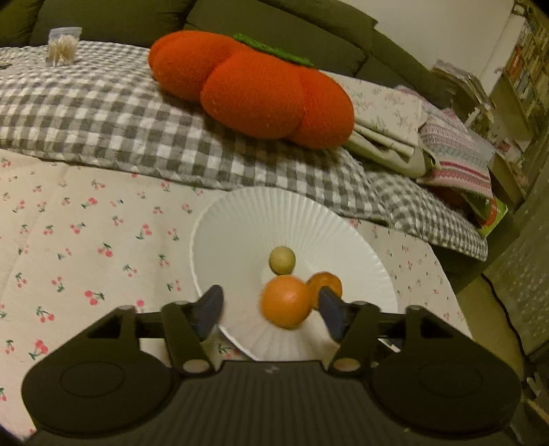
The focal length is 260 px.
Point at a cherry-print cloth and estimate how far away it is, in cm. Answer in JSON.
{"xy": [90, 240], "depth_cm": 18.8}
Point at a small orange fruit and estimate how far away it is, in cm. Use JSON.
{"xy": [284, 304], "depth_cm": 19.0}
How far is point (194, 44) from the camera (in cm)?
25.0
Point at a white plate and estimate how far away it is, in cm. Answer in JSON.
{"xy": [235, 236], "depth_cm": 23.6}
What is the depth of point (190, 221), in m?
0.254
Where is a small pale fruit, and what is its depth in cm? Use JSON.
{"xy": [283, 257], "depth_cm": 24.6}
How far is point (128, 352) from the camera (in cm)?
5.9
